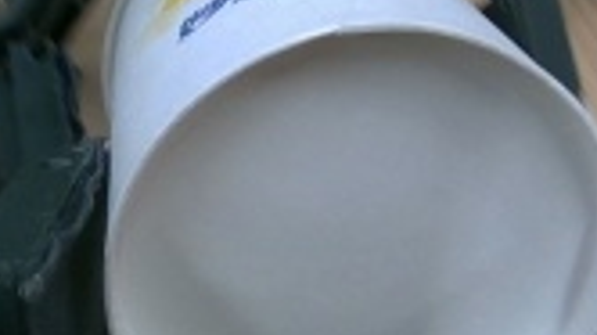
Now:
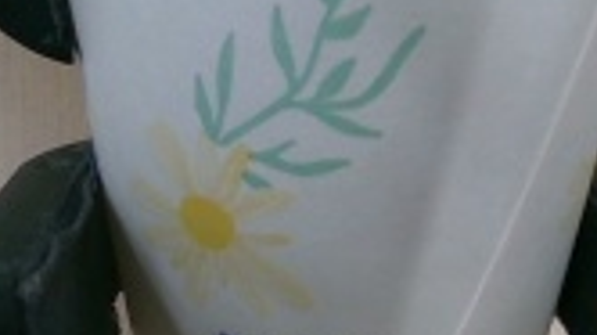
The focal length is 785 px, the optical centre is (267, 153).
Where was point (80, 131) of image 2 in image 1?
out of view
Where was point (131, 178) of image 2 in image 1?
moved
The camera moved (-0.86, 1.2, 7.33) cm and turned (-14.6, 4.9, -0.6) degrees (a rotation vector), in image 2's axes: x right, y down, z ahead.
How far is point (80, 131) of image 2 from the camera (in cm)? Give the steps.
Match in image 1: out of view, so can't triangulate
Depth ≈ 19.4 cm
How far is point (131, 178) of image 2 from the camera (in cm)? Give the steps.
Match in image 1: it moved, so can't triangulate
Depth ≈ 7.6 cm
